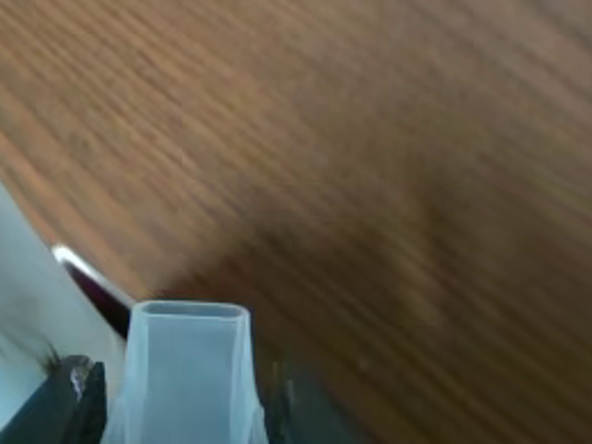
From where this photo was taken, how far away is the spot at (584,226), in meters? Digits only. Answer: 0.260
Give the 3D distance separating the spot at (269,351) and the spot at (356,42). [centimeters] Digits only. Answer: 11.7
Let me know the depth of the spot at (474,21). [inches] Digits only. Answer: 11.0
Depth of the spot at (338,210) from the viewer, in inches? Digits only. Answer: 10.2
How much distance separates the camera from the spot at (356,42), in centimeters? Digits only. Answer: 27.6
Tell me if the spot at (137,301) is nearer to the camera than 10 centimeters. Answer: no
